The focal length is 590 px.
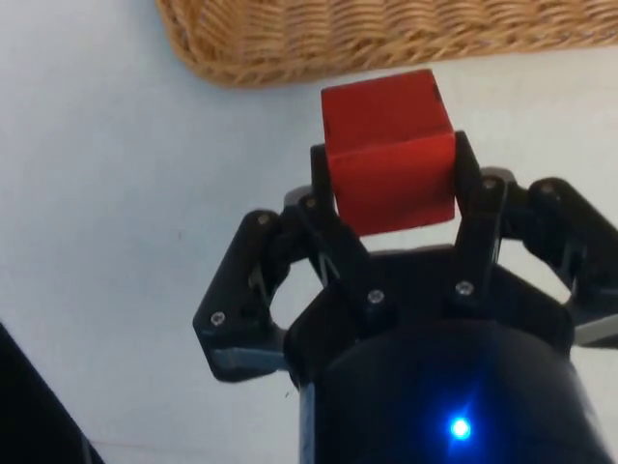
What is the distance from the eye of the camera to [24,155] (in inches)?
15.78

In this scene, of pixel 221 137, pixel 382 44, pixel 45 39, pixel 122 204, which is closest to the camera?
pixel 382 44

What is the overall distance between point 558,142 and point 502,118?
0.047 meters

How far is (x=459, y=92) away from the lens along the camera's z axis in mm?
380

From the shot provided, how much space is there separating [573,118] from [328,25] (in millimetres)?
188

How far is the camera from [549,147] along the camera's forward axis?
1.347 feet

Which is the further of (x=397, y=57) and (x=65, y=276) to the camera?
(x=65, y=276)

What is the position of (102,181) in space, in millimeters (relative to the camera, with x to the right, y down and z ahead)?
(-147, -43, 416)

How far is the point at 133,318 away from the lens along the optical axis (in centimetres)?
51.1

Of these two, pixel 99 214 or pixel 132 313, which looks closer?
pixel 99 214

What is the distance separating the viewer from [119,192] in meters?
0.423

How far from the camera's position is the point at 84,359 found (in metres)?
0.545

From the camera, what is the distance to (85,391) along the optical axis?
1.891 ft

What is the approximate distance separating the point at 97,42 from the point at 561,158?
1.035ft

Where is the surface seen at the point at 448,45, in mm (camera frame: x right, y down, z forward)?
(69, -99, 297)

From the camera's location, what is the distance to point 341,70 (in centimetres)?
30.4

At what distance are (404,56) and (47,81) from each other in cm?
22.0

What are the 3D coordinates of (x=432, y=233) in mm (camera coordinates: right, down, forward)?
(95, -7, 459)

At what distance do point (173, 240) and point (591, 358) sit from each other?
41.1 centimetres

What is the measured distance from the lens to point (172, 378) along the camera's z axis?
1.868 feet

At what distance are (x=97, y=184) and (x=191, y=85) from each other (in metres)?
0.106

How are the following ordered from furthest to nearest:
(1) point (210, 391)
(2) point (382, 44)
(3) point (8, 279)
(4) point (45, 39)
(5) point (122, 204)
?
(1) point (210, 391) > (3) point (8, 279) > (5) point (122, 204) > (4) point (45, 39) > (2) point (382, 44)

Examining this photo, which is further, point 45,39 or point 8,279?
point 8,279
